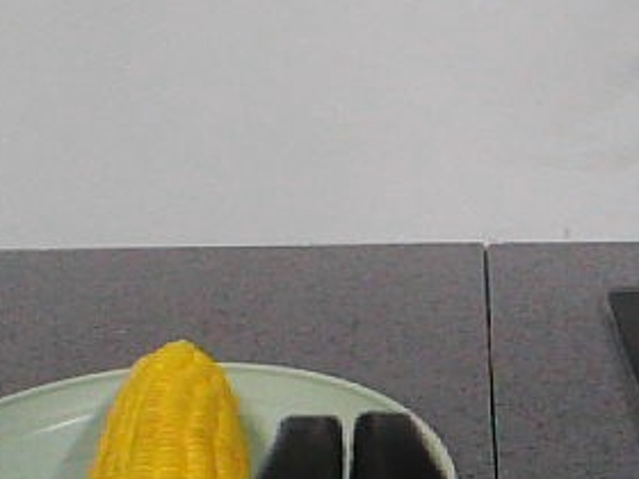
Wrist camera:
The depth of pixel x=416, y=370 minus the depth of pixel x=163, y=416 comes out to 129 mm.
Between pixel x=416, y=315 and pixel x=142, y=254, the greater distance from the camera belongs to pixel x=142, y=254.
Measured from the camera, pixel x=110, y=17 is 656 mm away.
From the camera's viewpoint, the closer of pixel x=7, y=245 and pixel x=274, y=402 is pixel x=274, y=402.
